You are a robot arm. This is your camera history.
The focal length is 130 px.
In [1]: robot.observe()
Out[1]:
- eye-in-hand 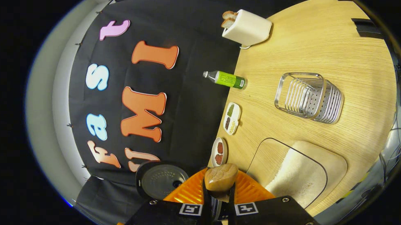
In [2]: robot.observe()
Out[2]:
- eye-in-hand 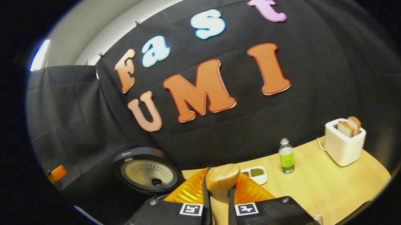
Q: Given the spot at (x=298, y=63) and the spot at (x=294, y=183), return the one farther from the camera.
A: spot at (x=298, y=63)
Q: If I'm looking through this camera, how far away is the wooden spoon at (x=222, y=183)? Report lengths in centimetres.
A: 9.2
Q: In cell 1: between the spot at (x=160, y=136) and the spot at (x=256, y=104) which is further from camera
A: spot at (x=160, y=136)
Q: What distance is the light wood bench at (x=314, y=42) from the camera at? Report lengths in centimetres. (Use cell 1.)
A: 19.3
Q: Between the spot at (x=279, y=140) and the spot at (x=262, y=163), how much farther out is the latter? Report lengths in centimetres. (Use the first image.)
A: 4.9
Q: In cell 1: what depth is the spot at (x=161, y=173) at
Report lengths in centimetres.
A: 45.2
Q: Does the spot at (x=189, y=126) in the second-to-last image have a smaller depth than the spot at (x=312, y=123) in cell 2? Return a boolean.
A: False
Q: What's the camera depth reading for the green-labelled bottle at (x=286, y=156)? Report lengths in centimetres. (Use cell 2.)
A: 41.6
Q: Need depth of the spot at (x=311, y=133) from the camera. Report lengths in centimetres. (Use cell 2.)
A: 56.7
